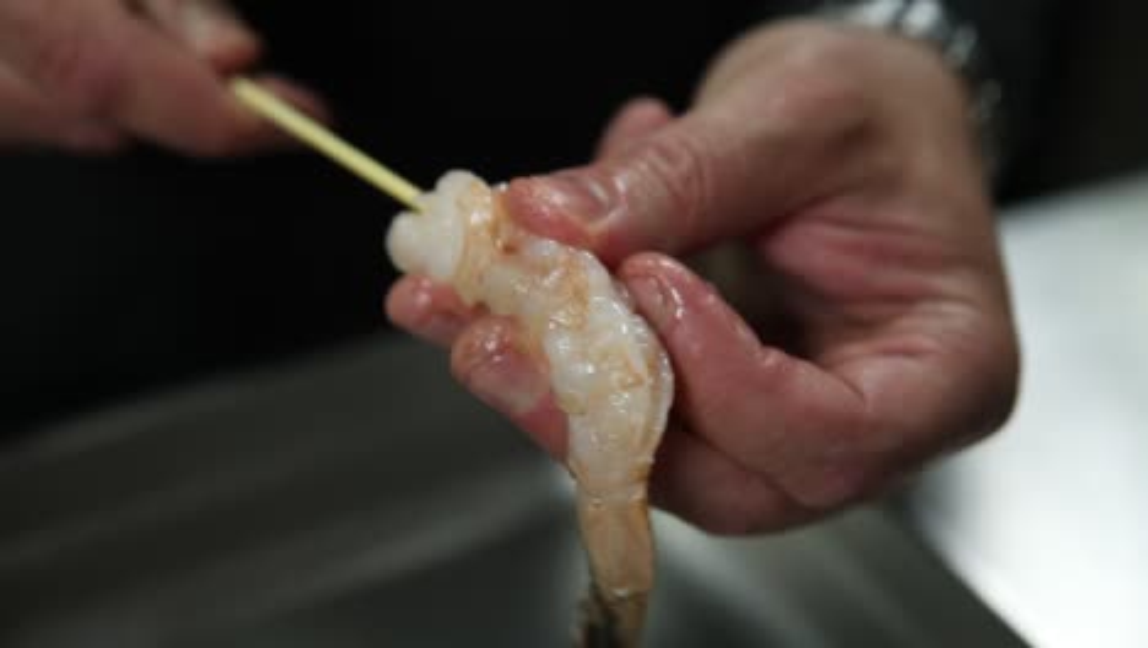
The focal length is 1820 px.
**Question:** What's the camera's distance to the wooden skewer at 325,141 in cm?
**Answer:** 41.3 centimeters

